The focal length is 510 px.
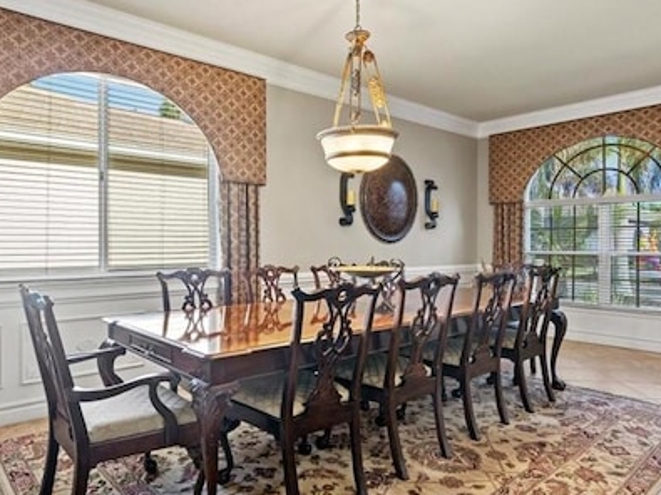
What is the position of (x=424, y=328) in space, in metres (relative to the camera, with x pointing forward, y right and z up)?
(2.73, 0.49, -0.43)

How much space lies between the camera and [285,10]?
3462 mm

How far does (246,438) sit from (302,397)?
842 mm

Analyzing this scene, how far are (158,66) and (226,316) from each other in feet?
6.80

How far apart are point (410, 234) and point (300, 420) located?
4017 millimetres

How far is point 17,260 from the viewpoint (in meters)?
3.20

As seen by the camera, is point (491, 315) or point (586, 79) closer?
point (491, 315)

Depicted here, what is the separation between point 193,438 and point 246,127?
9.33ft

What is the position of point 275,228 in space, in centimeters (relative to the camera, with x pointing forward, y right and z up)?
(452, -50, 17)

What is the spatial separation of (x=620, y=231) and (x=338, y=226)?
3.19 metres

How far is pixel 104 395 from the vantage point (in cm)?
179

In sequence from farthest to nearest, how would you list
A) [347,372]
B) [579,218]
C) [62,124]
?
[579,218] → [62,124] → [347,372]

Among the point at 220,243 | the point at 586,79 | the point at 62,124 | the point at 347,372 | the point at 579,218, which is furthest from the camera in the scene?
the point at 579,218

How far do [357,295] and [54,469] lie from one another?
4.76 ft

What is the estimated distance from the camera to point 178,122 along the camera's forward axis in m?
3.96

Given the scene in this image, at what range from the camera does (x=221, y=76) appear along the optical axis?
161 inches

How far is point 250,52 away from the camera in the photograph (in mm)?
4219

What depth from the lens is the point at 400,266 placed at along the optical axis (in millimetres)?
3584

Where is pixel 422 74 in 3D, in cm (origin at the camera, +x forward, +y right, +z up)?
(488, 85, 162)

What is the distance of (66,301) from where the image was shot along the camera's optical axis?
11.0 ft

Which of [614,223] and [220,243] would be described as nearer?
[220,243]

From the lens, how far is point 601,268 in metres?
6.03
